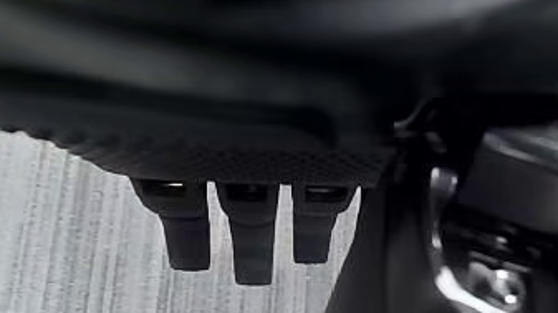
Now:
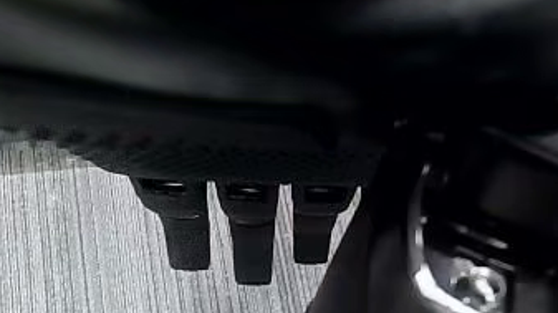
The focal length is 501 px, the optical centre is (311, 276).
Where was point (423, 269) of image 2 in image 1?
moved
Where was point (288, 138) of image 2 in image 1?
on the gripper
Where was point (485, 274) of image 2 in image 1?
moved
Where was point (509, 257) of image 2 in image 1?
on the gripper
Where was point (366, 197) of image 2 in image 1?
on the gripper
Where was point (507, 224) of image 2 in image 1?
on the gripper
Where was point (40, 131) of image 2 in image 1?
on the gripper
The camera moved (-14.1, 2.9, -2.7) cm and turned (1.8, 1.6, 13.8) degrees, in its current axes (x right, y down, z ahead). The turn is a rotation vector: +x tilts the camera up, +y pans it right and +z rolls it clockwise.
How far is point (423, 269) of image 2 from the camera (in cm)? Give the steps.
Match in image 1: it moved, so can't triangulate
Depth ≈ 6.0 cm
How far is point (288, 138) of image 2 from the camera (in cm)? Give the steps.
Match in image 1: it moves with the camera, so can't triangulate
Depth ≈ 6.7 cm
